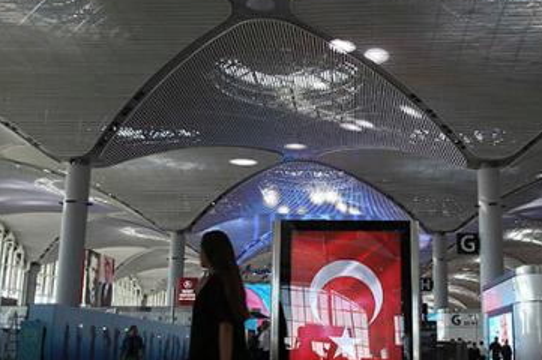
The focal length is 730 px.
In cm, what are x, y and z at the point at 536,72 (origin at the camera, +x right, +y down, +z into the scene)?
(909, -370, 2463)

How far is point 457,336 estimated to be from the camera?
45760mm

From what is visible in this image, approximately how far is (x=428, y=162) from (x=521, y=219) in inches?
760

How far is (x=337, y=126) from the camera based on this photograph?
1233 inches

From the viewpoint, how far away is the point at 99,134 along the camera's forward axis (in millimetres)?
30045

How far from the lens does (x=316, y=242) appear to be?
200 inches

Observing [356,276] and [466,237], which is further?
[466,237]

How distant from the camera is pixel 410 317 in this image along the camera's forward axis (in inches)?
193

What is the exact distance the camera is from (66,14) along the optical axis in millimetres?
22478

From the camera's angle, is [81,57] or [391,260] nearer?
[391,260]

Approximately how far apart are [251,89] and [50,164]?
13.6 meters

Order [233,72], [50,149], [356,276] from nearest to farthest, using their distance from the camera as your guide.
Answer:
[356,276] → [233,72] → [50,149]

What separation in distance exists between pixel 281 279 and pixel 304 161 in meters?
33.3

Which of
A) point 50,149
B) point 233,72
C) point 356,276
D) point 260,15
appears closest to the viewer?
point 356,276

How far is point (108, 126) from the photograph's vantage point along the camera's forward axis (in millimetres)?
29610

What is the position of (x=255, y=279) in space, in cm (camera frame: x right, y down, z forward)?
(-110, 737, 5396)

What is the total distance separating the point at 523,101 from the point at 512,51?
13.7ft

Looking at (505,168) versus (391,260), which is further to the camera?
(505,168)

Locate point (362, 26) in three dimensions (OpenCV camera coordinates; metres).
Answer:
(2.81, -4.68, 22.53)

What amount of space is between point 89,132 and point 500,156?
57.2 ft

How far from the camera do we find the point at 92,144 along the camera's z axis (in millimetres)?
30790

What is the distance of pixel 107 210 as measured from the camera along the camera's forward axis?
163 feet

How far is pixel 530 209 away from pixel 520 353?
2080 cm
